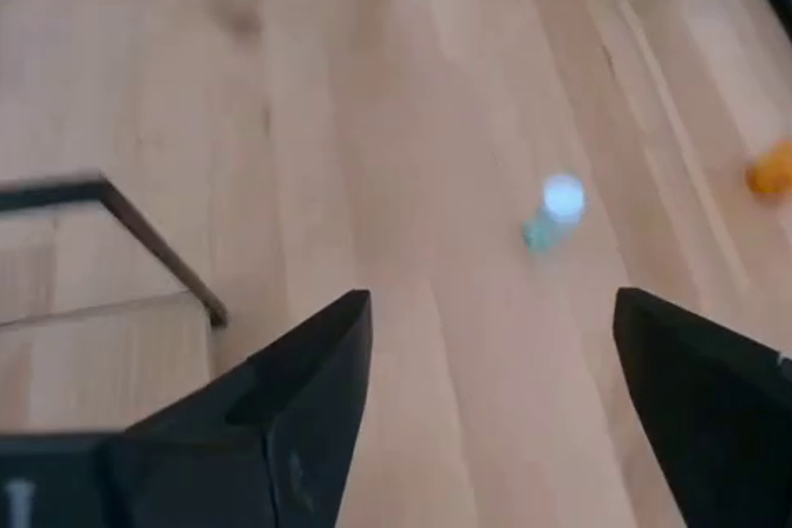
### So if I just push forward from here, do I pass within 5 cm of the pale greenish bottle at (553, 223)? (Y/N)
N

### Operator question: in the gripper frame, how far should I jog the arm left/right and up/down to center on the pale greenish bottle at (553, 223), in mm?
Right 56 mm, down 65 mm.

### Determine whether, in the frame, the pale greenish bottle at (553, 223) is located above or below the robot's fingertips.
Above.

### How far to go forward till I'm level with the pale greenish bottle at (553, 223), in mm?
Approximately 229 mm.

